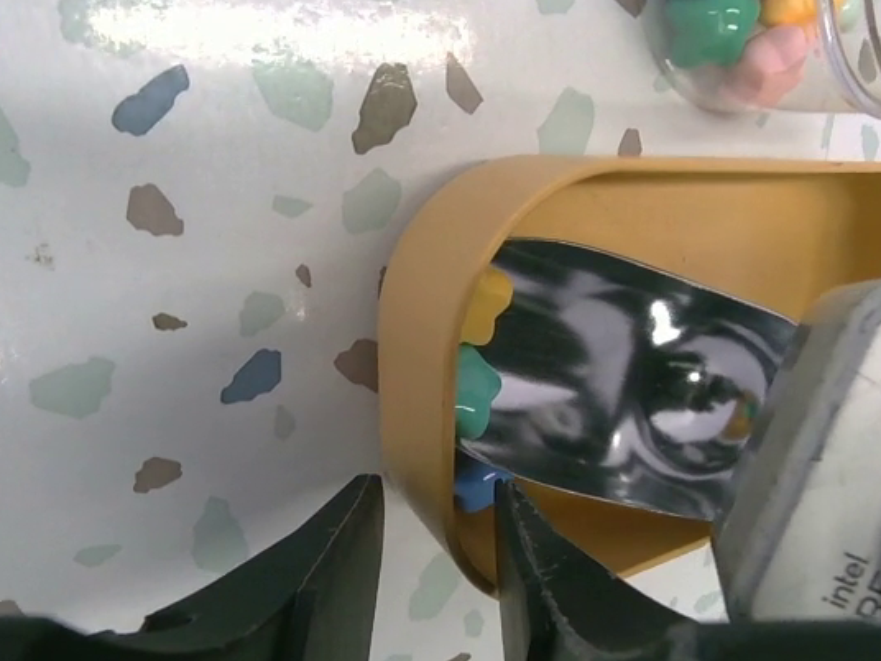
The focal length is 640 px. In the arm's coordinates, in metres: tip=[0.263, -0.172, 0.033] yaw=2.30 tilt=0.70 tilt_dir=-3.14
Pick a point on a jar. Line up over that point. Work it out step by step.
Jar: at (835, 45)
Spot straight below the gripper: (437, 489)
Gap right in the picture ≈ 0.091 m
Gap up in the picture ≈ 0.097 m
Picture right, in the arm's axes = (cos(yaw), sin(yaw)) = (cos(2.30), sin(2.30)) = (-0.666, 0.746)
Picture up, in the arm's axes = (-sin(yaw), cos(yaw)) = (-0.746, -0.666)
Move = gap right * picture right + gap up * picture up = 0.091 * (-0.666, 0.746) + 0.097 * (-0.746, -0.666) = (-0.133, 0.003) m
Goal = tip + move = (0.263, -0.172) + (-0.133, 0.003) = (0.130, -0.169) m
Length of the move = sqrt((-0.133)^2 + 0.003^2) = 0.133 m
Lined up already (within 0.02 m)? 0.133 >= 0.02, so no
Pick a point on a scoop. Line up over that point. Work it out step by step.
Scoop: at (638, 370)
Spot straight below the gripper: (437, 489)
Gap right in the picture ≈ 0.060 m
Gap up in the picture ≈ 0.019 m
Picture right, in the arm's axes = (cos(yaw), sin(yaw)) = (cos(2.30), sin(2.30)) = (-0.666, 0.746)
Picture up, in the arm's axes = (-sin(yaw), cos(yaw)) = (-0.746, -0.666)
Move = gap right * picture right + gap up * picture up = 0.060 * (-0.666, 0.746) + 0.019 * (-0.746, -0.666) = (-0.054, 0.032) m
Goal = tip + move = (0.263, -0.172) + (-0.054, 0.032) = (0.209, -0.140) m
Length of the move = sqrt((-0.054)^2 + 0.032^2) = 0.063 m
Lined up already (within 0.02 m)? 0.063 >= 0.02, so no
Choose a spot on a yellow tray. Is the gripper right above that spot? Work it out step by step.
Yellow tray: at (770, 234)
Spot straight below the gripper: (437, 489)
Gap right in the picture ≈ 0.133 m
Gap up in the picture ≈ 0.049 m
Picture right, in the arm's axes = (cos(yaw), sin(yaw)) = (cos(2.30), sin(2.30)) = (-0.666, 0.746)
Picture up, in the arm's axes = (-sin(yaw), cos(yaw)) = (-0.746, -0.666)
Move = gap right * picture right + gap up * picture up = 0.133 * (-0.666, 0.746) + 0.049 * (-0.746, -0.666) = (-0.125, 0.067) m
Goal = tip + move = (0.263, -0.172) + (-0.125, 0.067) = (0.138, -0.105) m
Length of the move = sqrt((-0.125)^2 + 0.067^2) = 0.142 m
Lined up (within 0.02 m)? 0.142 >= 0.02, so no
